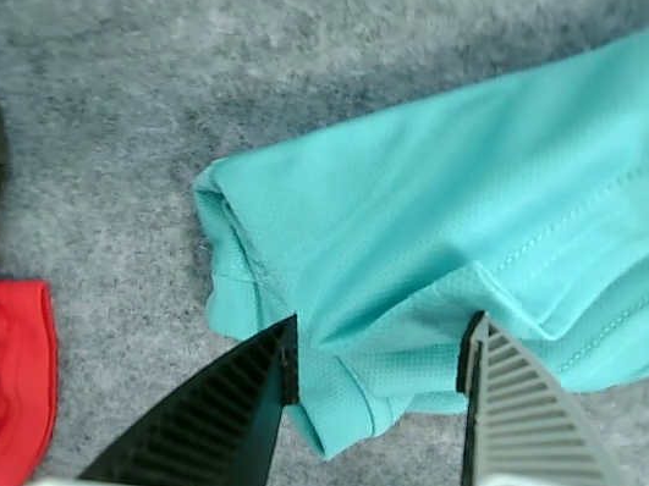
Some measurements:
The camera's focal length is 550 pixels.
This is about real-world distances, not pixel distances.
Between the spot at pixel (626, 469) and the spot at pixel (260, 55), the distance is 19.5 centimetres.
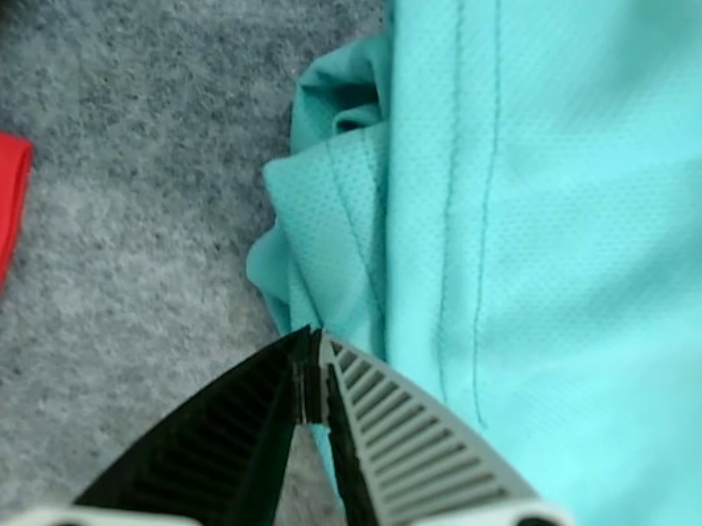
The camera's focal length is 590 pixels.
Between the spot at pixel (524, 0) and the teal shirt at (554, 204), the distance is 4.4 centimetres.
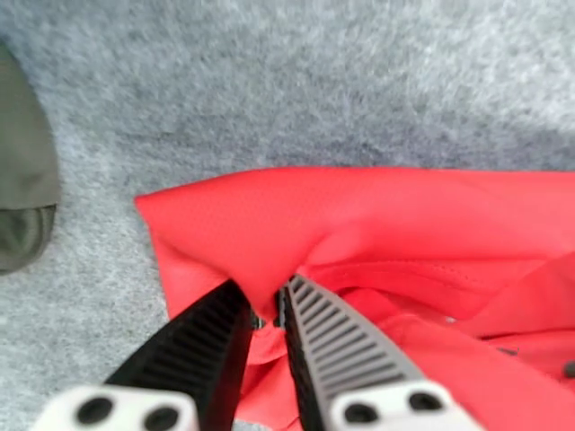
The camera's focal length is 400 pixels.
Between the dark green garment at (22, 180) and the spot at pixel (27, 220), the distance is 1.3 centimetres.
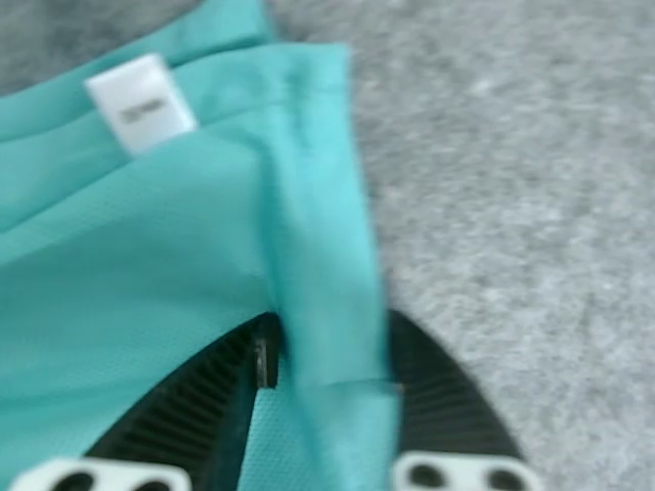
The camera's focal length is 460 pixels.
Between the spot at pixel (527, 433) and the spot at pixel (637, 328), the distance is 4.4 centimetres.
